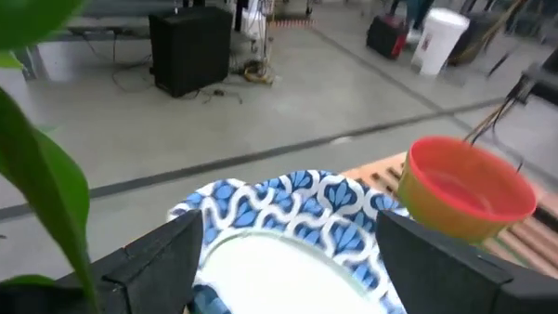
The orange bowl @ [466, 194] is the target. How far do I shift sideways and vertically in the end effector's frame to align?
right 21.5 cm; down 8.3 cm
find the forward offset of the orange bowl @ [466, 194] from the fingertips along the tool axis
approximately 20.7 cm
